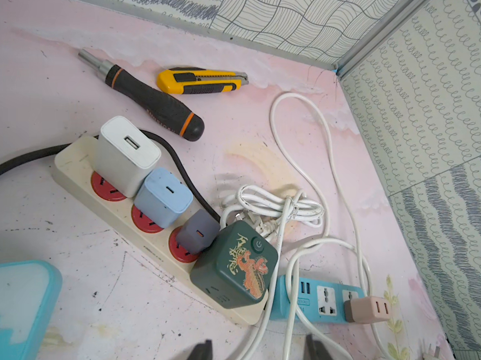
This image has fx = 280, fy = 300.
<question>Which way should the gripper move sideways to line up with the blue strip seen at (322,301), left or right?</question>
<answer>right</answer>
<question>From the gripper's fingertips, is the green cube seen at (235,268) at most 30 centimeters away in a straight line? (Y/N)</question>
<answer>Y</answer>
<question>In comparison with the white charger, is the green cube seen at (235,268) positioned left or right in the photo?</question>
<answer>right</answer>
